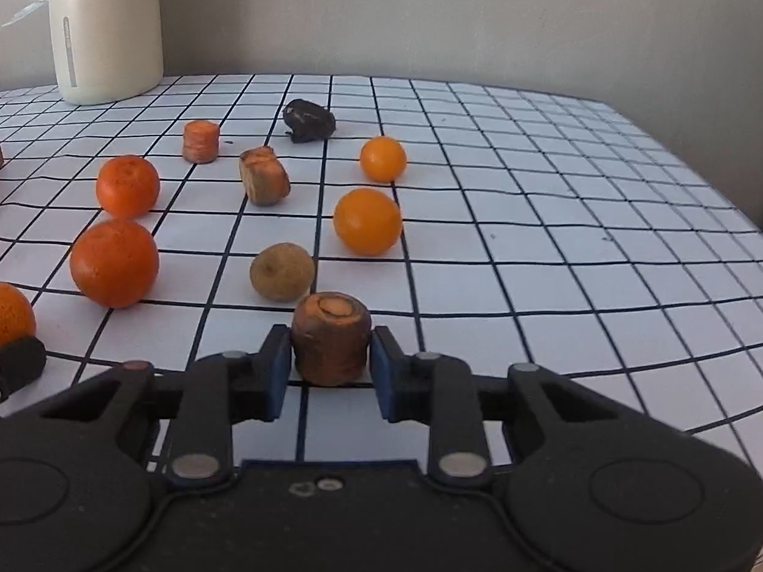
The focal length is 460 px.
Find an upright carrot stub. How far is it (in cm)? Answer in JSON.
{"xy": [331, 338], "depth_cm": 13.8}
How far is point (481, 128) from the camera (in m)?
0.41
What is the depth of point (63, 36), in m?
0.40
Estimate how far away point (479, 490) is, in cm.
5.2
